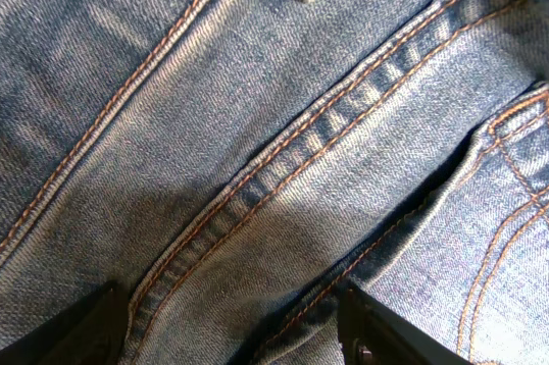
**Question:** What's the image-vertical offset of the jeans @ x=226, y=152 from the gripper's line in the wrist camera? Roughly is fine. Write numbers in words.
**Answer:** Four centimetres up

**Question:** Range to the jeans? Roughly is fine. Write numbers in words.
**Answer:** Nine centimetres

